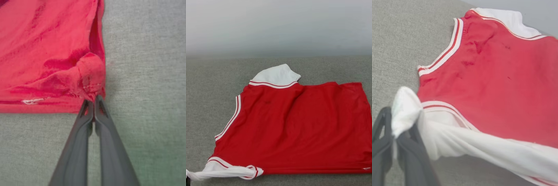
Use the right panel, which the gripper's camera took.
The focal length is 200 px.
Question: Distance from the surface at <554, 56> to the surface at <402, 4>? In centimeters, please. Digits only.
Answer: 27.0

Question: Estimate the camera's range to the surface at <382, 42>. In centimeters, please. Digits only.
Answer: 24.4

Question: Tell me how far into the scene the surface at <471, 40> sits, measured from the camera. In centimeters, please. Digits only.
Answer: 32.1

